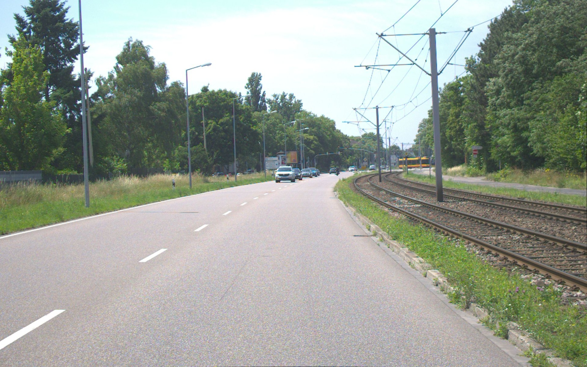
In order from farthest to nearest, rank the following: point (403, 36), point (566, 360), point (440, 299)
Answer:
point (403, 36)
point (440, 299)
point (566, 360)

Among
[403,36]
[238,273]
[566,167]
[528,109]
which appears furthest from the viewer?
[528,109]

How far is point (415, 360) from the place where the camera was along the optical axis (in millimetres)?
8673

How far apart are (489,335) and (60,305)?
5043 mm

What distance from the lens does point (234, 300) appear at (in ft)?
41.4

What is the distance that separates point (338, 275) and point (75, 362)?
25.7ft

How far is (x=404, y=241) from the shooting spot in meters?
21.6

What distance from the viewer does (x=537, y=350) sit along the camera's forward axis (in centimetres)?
864

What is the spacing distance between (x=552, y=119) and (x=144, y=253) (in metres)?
57.2

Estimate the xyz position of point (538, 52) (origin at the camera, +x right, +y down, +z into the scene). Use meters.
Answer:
(18.62, -9.56, 78.98)

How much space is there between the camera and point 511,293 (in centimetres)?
1168

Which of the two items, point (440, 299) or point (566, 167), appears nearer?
point (440, 299)

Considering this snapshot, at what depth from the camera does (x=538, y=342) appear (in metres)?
8.47

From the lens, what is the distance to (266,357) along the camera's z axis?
878 cm

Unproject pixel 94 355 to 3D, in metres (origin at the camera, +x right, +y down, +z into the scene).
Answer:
(-1.64, 1.45, 8.71)

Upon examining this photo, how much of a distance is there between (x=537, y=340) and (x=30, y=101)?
64.9 m

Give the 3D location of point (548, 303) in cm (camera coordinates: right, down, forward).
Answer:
(275, 132, 1124)

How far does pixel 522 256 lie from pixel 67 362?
1190cm

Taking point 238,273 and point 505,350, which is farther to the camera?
point 238,273

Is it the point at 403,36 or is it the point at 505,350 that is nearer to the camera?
the point at 505,350

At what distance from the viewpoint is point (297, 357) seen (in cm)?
877

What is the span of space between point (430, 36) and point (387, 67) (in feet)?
7.52

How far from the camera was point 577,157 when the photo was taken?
64847 mm
